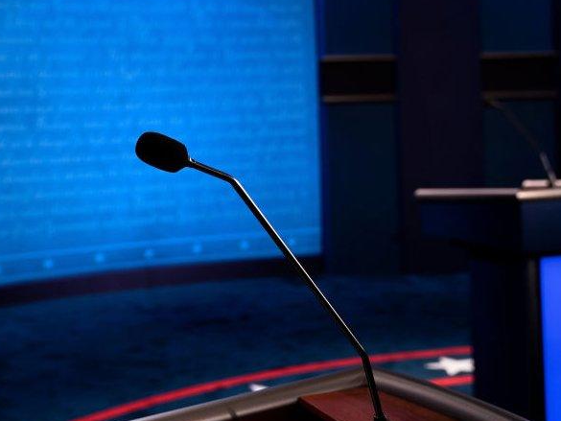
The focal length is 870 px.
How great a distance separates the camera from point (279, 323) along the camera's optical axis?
5.22 meters

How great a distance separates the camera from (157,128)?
6.27m

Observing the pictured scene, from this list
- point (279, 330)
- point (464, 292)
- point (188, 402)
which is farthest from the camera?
point (464, 292)

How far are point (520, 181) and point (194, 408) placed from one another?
601 cm

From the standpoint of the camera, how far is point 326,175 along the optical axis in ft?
22.2

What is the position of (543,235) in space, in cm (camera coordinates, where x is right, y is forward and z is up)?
(82, 278, -8)

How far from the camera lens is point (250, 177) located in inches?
262

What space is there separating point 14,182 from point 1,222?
29cm

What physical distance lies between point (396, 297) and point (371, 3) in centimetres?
233

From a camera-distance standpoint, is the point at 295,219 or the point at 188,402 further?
the point at 295,219

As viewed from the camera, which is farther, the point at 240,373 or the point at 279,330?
the point at 279,330

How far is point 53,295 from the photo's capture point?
602 cm

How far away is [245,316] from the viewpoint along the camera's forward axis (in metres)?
5.44

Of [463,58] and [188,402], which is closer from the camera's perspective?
[188,402]

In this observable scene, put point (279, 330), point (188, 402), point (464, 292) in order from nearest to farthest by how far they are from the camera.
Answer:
point (188, 402), point (279, 330), point (464, 292)

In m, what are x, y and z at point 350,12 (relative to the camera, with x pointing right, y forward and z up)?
(0.54, 6.69, 1.52)

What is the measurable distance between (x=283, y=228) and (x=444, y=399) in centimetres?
538

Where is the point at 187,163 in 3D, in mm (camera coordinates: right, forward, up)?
(-124, 1150, 63)

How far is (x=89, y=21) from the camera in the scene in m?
6.04

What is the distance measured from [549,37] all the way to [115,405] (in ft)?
16.0

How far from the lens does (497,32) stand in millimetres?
6939

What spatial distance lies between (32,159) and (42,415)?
2.72 m

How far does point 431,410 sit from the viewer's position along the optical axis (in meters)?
1.39
